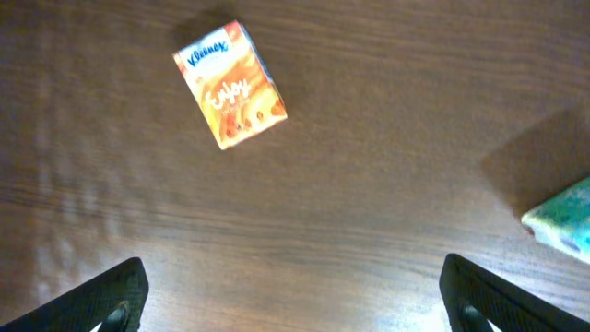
Query: If you trim the photo inward from its left edge, which gets cut off first, the orange packet at (x=219, y=64) or the green packet at (x=558, y=220)?
Result: the orange packet
Query: Does nudging the orange packet at (x=219, y=64) toward the right edge of the picture mean closing in on the green packet at (x=558, y=220) sideways?
Result: yes
